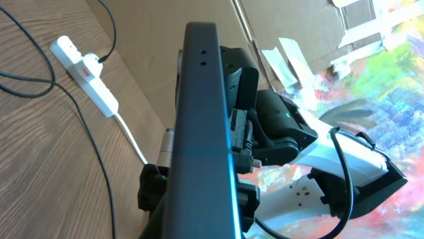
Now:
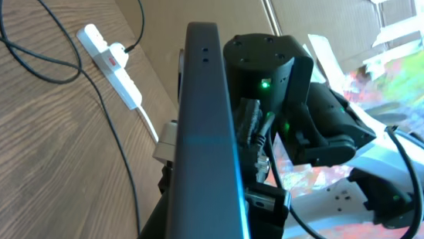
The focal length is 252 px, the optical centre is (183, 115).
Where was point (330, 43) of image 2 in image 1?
[300, 45]
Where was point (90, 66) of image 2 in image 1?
[64, 77]
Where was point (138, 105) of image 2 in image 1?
[115, 112]
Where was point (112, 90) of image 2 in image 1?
[88, 99]
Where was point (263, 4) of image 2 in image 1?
[235, 9]
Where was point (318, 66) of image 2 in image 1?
[289, 67]
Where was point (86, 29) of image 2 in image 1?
[59, 41]
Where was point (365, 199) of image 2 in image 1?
[322, 194]
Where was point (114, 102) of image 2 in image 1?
[90, 111]
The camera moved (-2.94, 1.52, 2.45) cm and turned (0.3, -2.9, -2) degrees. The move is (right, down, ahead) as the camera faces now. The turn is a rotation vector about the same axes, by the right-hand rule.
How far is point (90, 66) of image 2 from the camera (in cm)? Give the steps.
In image 1: (64, 77)
Lens distortion: small
With the camera's turn undone = (64, 77) rotated by (-0.3, 2.9, 2) degrees = (81, 75)
Parallax in x = 81 - 90 = -9 px, too small to triangulate
Depth ~ 50.6 cm
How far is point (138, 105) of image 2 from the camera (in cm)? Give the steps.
In image 1: (115, 112)
Lens distortion: small
With the camera's turn undone = (115, 112) rotated by (-0.3, 2.9, 2) degrees = (129, 111)
Parallax in x = 129 - 138 = -9 px, too small to triangulate
Depth ~ 59.6 cm
